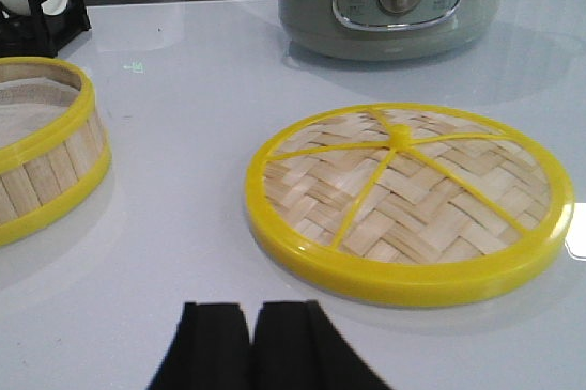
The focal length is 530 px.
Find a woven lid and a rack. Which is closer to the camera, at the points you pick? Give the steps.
Woven lid: at (392, 203), depth ≈ 32.5 cm
Rack: at (39, 34), depth ≈ 67.5 cm
Comparison: 32.5 < 67.5
Answer: woven lid
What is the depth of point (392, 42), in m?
0.526
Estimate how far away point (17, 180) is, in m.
0.366
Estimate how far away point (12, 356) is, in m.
0.298
